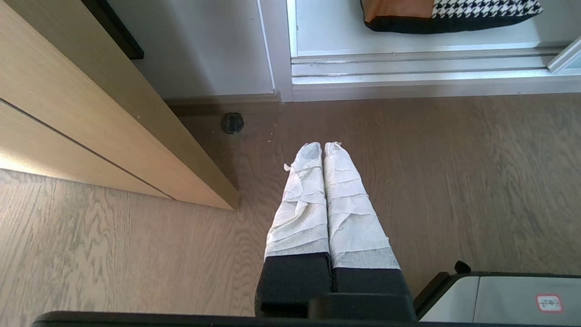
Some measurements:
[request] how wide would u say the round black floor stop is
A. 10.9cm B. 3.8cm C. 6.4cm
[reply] C. 6.4cm
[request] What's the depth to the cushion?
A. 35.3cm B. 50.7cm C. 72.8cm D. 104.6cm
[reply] C. 72.8cm
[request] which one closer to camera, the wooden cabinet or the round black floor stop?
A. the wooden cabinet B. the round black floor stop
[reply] A. the wooden cabinet
